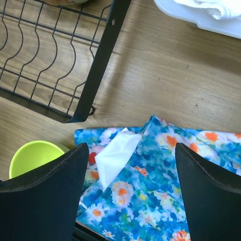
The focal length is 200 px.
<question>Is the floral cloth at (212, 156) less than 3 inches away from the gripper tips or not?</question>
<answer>No.</answer>
